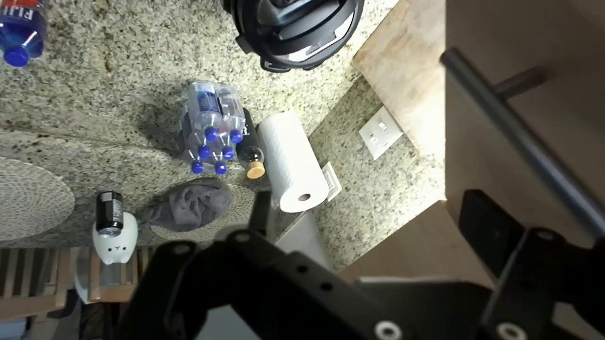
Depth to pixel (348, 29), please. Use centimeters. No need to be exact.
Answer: Around 64cm.
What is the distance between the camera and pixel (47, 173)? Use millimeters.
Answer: Somewhere near 860mm.
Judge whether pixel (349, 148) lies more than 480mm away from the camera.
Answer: yes
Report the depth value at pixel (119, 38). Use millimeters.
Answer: Approximately 760mm.
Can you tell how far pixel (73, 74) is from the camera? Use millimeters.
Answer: It's about 789mm away.
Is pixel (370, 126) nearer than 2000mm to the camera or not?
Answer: yes
